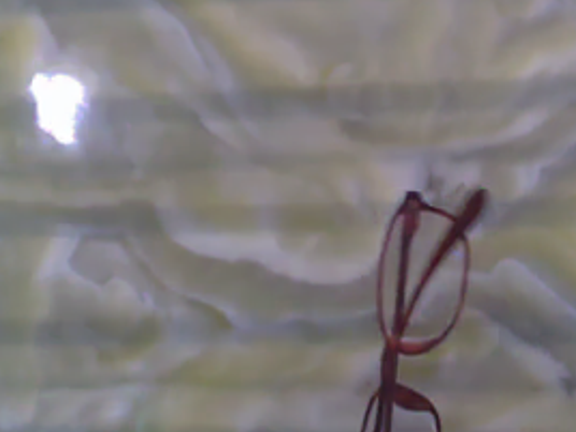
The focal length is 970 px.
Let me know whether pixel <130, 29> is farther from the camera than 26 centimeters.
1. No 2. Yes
2

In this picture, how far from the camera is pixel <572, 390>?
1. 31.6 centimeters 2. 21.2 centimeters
1

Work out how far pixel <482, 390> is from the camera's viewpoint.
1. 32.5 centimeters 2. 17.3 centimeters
1

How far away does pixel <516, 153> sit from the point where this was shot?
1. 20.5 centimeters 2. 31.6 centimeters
2

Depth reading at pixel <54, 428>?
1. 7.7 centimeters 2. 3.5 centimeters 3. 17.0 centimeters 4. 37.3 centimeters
4

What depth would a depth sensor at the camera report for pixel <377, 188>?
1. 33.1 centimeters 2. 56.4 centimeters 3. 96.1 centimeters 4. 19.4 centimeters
1

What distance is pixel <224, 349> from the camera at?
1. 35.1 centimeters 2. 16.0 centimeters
1

